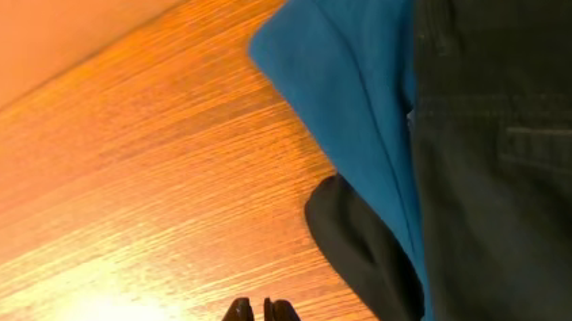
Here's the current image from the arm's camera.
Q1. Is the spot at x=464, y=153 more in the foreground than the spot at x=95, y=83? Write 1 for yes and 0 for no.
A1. 1

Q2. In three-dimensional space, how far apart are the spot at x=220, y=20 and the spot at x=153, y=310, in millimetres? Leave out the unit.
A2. 209

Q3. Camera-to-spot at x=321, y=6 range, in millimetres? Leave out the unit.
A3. 276

